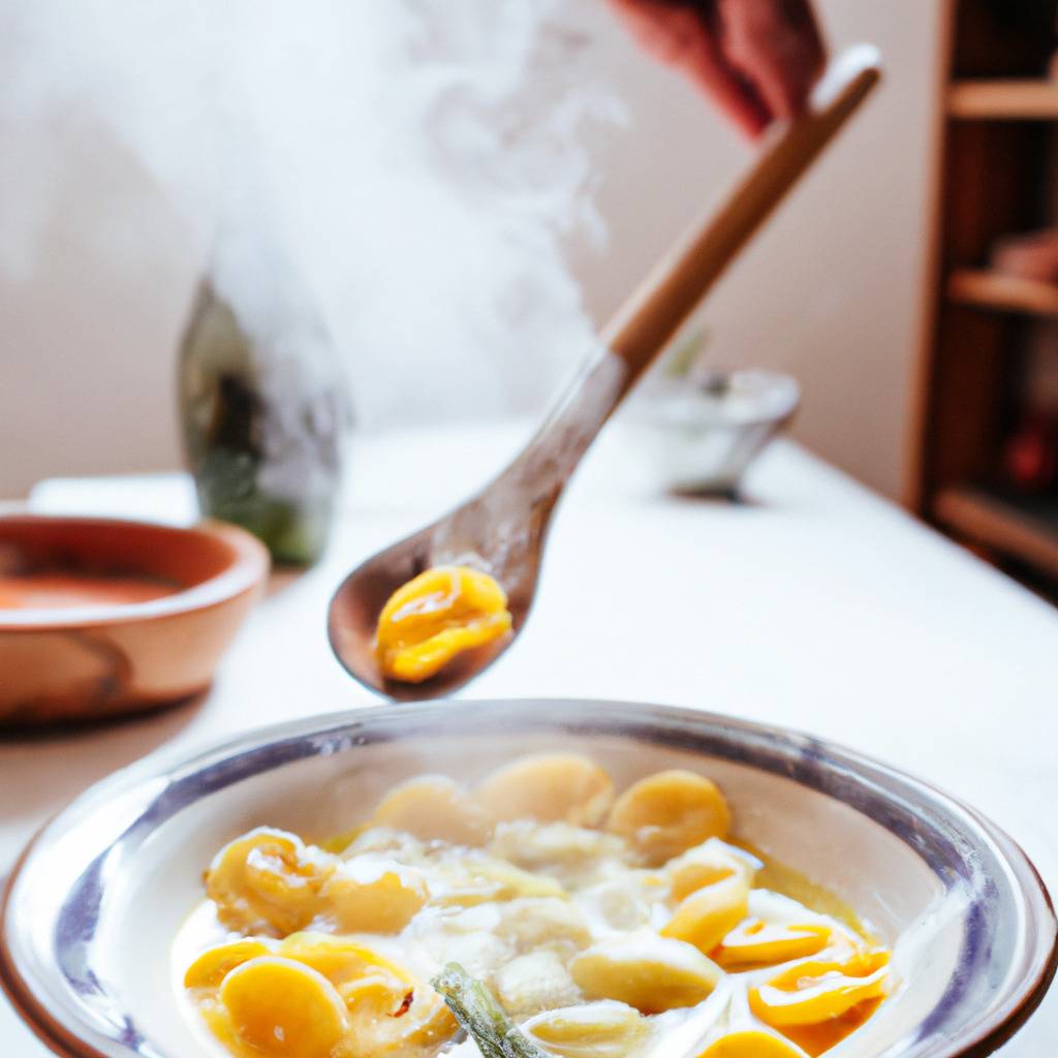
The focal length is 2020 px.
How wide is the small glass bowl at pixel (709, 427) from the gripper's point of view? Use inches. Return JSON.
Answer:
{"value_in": 3.8}
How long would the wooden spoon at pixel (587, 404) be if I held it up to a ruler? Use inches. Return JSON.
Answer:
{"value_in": 13.1}
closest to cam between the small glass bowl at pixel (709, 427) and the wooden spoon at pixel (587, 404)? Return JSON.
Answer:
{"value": "wooden spoon"}
